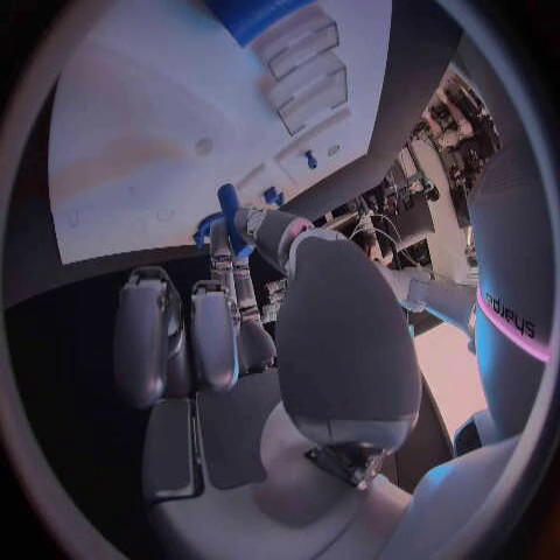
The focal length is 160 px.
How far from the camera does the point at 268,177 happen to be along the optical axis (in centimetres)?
22.5

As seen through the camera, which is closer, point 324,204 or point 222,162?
point 222,162

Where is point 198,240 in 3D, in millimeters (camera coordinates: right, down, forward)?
(-147, -57, 273)

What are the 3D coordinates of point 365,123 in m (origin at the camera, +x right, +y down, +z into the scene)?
(0.135, -0.189, 0.170)

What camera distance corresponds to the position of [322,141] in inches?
7.15

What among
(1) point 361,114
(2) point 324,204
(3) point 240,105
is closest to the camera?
(3) point 240,105

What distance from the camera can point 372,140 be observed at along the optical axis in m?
0.226

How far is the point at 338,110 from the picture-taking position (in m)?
0.138

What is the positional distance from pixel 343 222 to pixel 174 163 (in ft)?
5.851

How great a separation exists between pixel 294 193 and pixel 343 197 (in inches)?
12.23

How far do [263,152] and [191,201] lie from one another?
0.348 ft

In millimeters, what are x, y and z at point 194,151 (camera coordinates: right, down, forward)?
(-77, -96, 117)

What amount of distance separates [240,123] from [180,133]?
56 mm

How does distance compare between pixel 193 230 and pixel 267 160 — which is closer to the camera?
pixel 267 160

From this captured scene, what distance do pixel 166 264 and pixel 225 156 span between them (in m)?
0.281

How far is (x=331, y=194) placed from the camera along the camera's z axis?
1.431ft

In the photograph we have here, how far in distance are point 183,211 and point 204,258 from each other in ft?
0.869

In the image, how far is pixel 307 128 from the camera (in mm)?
162

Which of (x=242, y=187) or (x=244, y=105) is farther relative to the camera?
(x=242, y=187)

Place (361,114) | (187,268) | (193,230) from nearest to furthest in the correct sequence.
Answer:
(361,114), (193,230), (187,268)

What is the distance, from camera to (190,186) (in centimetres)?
15.5

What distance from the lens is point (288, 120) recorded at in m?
0.116

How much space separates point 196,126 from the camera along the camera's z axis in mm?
97
